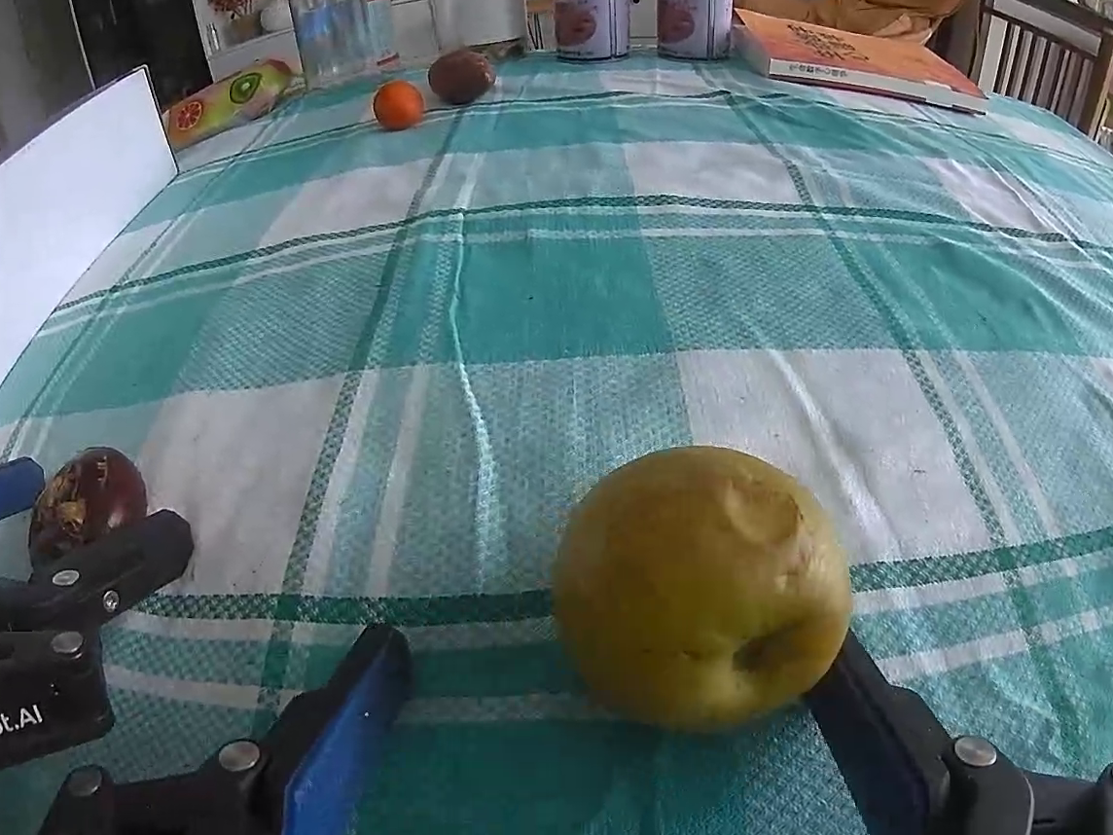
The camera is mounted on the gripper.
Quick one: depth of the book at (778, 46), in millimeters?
approx. 372 millimeters
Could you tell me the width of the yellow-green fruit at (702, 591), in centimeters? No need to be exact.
approx. 5 centimeters
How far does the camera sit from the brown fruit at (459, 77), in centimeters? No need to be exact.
approx. 32 centimeters
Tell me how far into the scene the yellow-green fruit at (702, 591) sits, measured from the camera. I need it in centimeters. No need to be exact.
approx. 8 centimeters
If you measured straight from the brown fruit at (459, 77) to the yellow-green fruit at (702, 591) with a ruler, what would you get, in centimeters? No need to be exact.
approx. 38 centimeters
